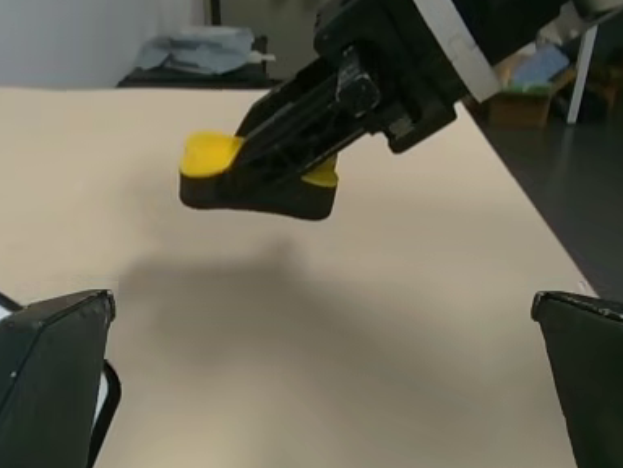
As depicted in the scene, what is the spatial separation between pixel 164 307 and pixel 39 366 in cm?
22.3

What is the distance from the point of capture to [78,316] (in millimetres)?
85

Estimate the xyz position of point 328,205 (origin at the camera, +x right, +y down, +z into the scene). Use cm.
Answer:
(0.6, -1.1, 25.9)

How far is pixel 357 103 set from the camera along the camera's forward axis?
0.219m

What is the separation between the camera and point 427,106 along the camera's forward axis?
0.242 metres

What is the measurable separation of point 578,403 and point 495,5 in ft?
0.553

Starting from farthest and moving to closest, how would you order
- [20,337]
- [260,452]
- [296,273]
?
[296,273]
[260,452]
[20,337]

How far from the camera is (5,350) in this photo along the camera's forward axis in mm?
68

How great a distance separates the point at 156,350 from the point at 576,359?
20.1 cm

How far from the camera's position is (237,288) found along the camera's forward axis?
302mm

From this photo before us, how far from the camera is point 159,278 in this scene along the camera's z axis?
30.9cm

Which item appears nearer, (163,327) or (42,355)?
(42,355)

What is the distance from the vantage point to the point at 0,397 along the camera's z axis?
0.201 feet

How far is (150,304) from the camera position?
291mm

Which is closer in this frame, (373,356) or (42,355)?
(42,355)

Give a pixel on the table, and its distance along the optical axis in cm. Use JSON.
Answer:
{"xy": [372, 355], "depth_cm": 26.2}

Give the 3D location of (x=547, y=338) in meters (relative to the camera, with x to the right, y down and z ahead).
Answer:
(0.038, 0.017, 0.105)

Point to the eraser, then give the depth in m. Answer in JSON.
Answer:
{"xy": [206, 158], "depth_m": 0.246}

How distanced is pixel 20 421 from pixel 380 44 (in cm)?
19.5
